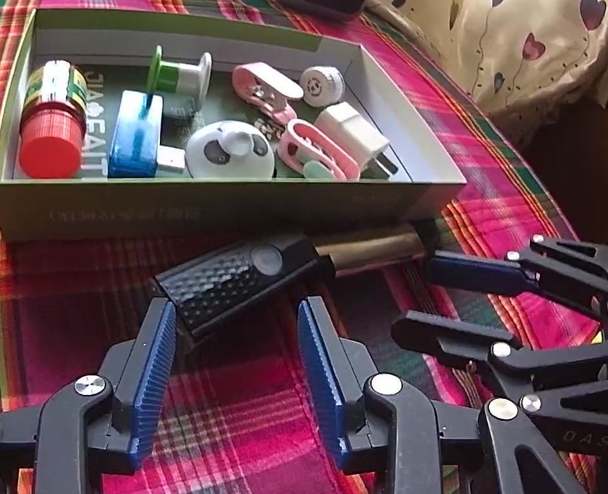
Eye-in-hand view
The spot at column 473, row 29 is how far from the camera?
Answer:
21.1 in
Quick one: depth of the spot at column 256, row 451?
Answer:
5.0 in
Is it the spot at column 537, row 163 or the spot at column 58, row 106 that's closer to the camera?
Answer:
the spot at column 58, row 106
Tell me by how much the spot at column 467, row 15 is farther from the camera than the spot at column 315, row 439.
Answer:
15.2 in
